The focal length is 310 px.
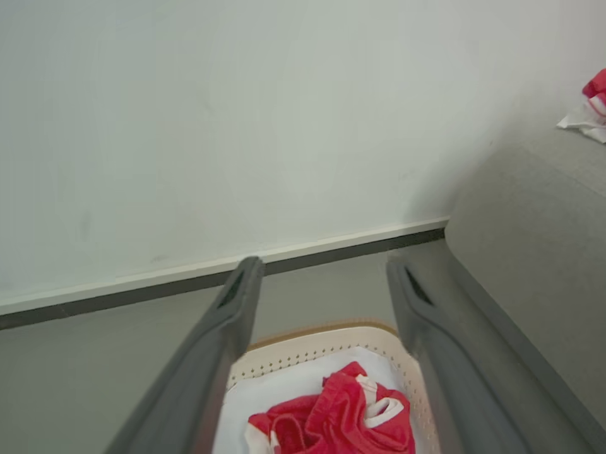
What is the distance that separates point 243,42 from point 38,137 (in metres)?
0.29

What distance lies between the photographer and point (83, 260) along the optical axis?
532 mm

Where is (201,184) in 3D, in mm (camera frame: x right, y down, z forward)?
(-163, -69, 510)

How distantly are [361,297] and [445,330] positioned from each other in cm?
58.0

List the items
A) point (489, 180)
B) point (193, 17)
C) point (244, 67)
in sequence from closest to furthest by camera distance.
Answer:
point (193, 17)
point (244, 67)
point (489, 180)

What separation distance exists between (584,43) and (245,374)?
0.83 m

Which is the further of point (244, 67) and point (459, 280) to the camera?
point (459, 280)

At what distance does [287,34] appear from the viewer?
0.41 metres

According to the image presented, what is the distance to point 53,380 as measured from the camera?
490 millimetres

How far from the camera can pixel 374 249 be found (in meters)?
0.72

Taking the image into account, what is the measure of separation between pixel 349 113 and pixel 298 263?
13.04 inches

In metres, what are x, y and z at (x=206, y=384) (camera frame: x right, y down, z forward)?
(-0.020, 0.034, 0.065)

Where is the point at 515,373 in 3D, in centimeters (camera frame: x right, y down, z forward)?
(37.6, 26.0, 50.6)

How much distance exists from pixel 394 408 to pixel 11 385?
594mm

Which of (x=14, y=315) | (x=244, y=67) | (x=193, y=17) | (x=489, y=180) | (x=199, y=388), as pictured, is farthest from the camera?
(x=14, y=315)

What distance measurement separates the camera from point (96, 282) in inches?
22.19

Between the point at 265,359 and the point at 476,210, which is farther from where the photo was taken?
the point at 476,210

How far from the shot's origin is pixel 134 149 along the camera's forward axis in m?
0.45

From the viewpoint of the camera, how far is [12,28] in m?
0.34

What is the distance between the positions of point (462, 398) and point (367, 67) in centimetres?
50.1

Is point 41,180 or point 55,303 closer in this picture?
point 41,180

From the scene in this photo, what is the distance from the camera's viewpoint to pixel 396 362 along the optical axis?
417 mm

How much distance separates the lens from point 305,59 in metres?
0.44
